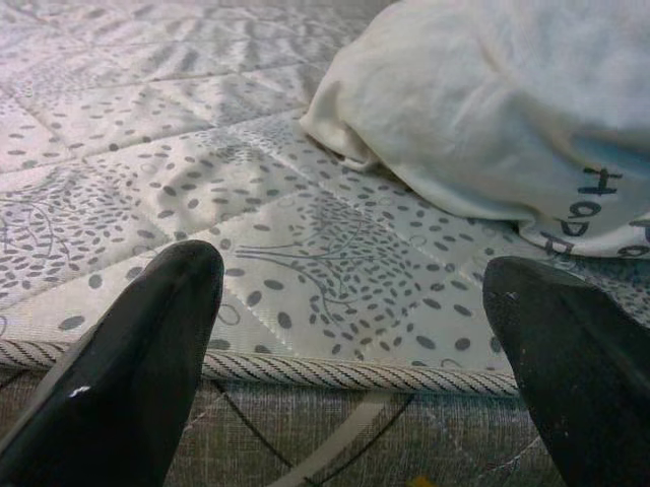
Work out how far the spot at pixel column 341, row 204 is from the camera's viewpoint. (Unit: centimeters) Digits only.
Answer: 25.3
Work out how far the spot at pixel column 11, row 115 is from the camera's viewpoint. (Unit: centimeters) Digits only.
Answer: 27.2
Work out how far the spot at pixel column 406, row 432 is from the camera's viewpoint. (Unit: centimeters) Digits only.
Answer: 16.0
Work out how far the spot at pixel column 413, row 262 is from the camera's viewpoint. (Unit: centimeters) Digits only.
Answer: 21.9
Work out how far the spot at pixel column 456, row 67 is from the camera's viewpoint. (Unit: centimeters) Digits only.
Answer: 22.9
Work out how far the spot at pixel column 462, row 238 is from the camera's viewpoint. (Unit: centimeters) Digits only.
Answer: 24.7
